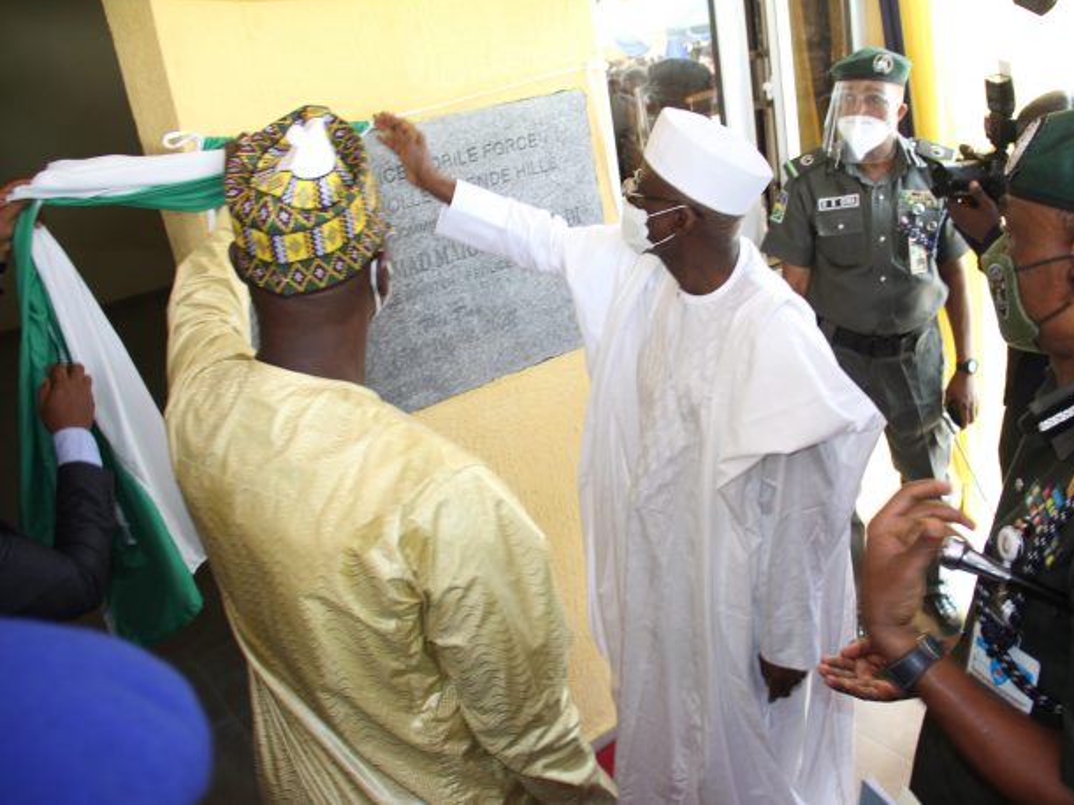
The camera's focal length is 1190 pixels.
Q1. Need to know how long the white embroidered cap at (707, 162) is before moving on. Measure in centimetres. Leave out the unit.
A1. 20.3

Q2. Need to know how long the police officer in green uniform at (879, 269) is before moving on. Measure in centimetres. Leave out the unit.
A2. 141.5

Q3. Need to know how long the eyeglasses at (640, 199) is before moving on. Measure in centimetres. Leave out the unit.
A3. 15.2

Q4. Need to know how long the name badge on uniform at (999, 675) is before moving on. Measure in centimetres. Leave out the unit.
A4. 10.1

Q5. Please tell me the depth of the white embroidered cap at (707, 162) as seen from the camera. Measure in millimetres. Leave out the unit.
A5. 1927

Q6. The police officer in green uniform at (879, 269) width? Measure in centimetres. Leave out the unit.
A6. 42.4

